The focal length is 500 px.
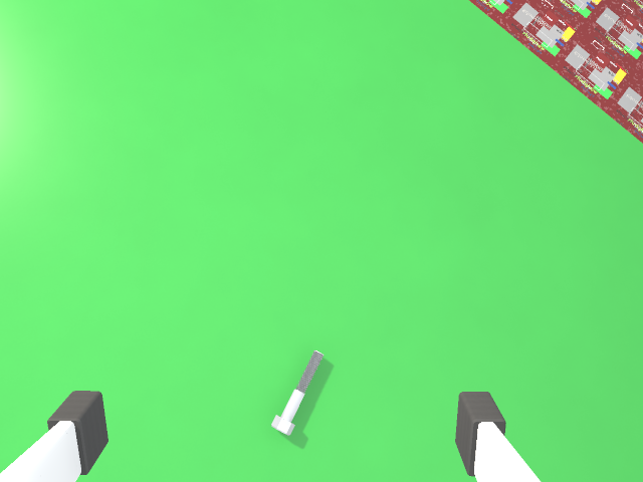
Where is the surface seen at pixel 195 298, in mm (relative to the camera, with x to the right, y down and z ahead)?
(-67, 30, 266)

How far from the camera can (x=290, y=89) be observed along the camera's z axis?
1.016 feet

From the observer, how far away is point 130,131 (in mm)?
284

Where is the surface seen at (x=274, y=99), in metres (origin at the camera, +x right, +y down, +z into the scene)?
(-0.028, -0.086, 0.306)

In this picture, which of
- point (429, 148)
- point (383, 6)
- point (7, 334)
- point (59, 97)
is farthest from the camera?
point (383, 6)

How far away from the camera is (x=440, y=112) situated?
32.4cm

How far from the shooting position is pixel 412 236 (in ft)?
0.98

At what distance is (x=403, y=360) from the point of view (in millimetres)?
277

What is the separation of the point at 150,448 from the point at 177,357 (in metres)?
0.04

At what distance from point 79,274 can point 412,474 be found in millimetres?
200

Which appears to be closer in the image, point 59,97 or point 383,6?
point 59,97

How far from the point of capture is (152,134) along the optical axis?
0.939 feet

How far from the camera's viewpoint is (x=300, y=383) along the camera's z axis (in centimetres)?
25.8

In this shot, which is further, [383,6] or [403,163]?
[383,6]

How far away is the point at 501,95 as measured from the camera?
13.25 inches

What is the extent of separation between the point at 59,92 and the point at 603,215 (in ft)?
1.11

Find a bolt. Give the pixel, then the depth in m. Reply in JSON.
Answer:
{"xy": [296, 397], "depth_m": 0.254}

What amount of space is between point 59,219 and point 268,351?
13.0 cm
